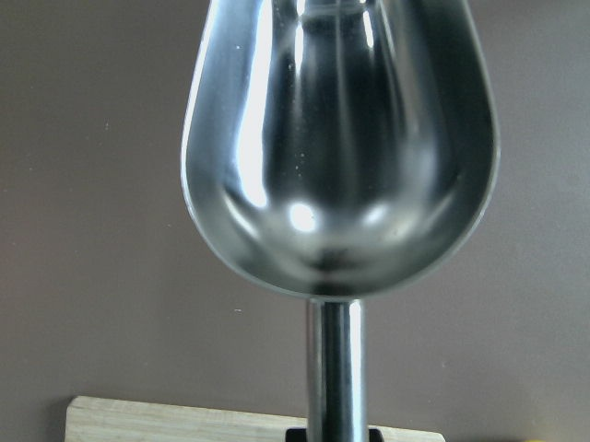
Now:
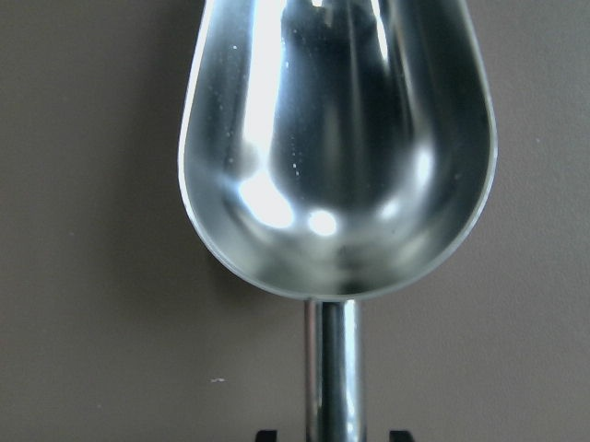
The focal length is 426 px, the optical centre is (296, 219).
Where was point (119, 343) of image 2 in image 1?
[184, 286]
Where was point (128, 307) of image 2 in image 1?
[193, 267]
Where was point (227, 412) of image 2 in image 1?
[238, 325]
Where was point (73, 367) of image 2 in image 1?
[155, 296]
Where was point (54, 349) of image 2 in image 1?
[145, 285]
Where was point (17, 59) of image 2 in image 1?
[149, 124]
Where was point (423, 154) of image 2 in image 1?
moved
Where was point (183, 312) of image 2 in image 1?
[223, 274]
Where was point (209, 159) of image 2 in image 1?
moved
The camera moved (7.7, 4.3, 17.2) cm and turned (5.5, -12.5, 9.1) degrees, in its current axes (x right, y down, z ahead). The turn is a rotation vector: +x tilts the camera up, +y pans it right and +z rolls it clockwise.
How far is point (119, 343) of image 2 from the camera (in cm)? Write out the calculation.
Match in image 1: (184, 286)
Lens distortion: small
Without the rotation = (184, 286) rotated by (-5.5, 12.5, -9.1) degrees = (293, 336)
Parallax in x = 293 - 119 = 174 px
Pixels from centre = 293 - 296 = -3 px
Depth = (focal length * move right - pixels from centre * move ahead) / parallax = (426 * 7.7 - (-3) * 17.2) / 174 = (3280.2 - (-51.6)) / 174 = 3331.8 / 174 = 19.1 cm
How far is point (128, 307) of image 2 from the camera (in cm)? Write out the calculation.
Match in image 1: (193, 267)
Lens distortion: small
Without the rotation = (193, 267) rotated by (-5.5, 12.5, -9.1) degrees = (299, 315)
Parallax in x = 299 - 128 = 171 px
Pixels from centre = 299 - 296 = 3 px
Depth = (focal length * move right - pixels from centre * move ahead) / parallax = (426 * 7.7 - 3 * 17.2) / 171 = (3280.2 - 51.6) / 171 = 3228.6 / 171 = 18.9 cm
